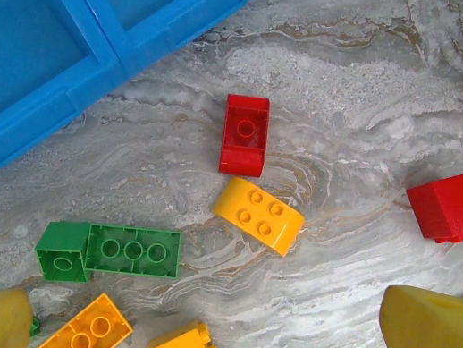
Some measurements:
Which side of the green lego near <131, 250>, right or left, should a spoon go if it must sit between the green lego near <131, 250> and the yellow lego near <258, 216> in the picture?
right

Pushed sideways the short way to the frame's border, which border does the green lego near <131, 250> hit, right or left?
left

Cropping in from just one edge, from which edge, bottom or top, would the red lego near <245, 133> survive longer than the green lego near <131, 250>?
bottom

